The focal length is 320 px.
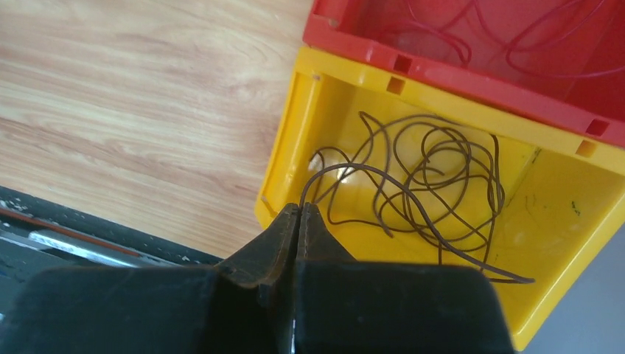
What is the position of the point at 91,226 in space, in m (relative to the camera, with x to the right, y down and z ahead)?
(-0.209, 0.049, 0.301)

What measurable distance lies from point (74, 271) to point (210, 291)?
1.5 centimetres

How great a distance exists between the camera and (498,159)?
218mm

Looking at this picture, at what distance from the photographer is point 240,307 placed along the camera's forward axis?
4.8cm

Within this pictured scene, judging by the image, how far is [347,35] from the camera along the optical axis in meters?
0.154

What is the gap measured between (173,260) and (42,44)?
20.8 cm

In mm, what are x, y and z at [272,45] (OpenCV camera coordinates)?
(-26, -91, 221)

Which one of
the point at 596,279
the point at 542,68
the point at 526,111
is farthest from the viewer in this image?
the point at 596,279

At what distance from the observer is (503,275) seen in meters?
0.201

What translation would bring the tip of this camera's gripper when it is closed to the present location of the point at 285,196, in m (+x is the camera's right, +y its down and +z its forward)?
(-0.009, -0.004, 0.057)

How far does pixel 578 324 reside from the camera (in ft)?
0.767

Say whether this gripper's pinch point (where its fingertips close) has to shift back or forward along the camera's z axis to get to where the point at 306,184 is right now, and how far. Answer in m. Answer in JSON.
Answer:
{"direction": "forward", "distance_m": 0.080}

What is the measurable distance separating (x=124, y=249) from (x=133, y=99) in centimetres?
15.1

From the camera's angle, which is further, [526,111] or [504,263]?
[504,263]

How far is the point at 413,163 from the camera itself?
0.749 feet

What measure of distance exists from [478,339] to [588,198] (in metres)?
0.179

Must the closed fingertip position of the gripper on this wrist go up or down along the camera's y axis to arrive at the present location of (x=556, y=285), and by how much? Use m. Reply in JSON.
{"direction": "down", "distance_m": 0.039}

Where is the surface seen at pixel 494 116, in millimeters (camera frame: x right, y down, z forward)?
(83, -26, 140)

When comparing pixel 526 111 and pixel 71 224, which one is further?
pixel 71 224

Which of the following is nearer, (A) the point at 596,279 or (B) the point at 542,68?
(B) the point at 542,68

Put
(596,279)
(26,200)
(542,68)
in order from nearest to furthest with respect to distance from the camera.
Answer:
(542,68) → (596,279) → (26,200)

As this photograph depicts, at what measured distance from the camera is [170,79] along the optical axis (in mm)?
240

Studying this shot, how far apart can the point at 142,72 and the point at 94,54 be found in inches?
1.60

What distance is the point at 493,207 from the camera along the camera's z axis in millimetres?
227

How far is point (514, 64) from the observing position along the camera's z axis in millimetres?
201

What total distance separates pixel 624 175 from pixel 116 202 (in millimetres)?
346

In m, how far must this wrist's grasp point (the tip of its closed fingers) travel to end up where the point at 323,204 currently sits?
0.101
